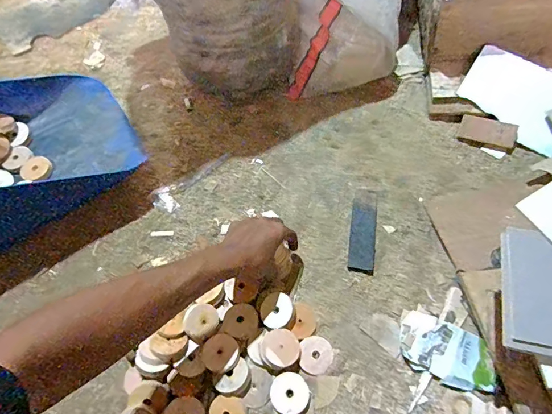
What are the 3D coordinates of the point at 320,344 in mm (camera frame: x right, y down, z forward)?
(63, 196, 556)

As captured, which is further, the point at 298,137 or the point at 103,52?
the point at 103,52

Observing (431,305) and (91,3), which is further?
(91,3)

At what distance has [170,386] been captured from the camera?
542mm

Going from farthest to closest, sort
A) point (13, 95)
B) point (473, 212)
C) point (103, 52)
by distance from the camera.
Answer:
point (103, 52) > point (13, 95) > point (473, 212)

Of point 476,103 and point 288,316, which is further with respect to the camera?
point 476,103

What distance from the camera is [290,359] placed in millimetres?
532

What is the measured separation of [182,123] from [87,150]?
188 millimetres

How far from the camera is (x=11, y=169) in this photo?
696 mm

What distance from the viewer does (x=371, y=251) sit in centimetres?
62.5

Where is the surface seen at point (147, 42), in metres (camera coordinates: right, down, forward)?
(-0.295, -0.377, 0.893)

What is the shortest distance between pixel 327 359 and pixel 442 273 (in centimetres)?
22.7

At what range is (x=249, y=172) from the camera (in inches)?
28.75

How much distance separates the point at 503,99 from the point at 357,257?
0.401 m

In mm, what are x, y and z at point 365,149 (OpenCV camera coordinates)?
(167, -106, 725)

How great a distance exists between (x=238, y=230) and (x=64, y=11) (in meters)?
0.788

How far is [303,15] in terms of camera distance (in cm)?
72.6

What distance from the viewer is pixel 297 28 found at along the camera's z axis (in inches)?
28.85

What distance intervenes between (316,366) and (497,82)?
58.2 cm

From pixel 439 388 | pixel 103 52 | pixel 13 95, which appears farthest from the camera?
pixel 103 52

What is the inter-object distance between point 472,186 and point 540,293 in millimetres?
265

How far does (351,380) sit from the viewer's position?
546 mm

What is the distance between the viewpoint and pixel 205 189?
715 mm
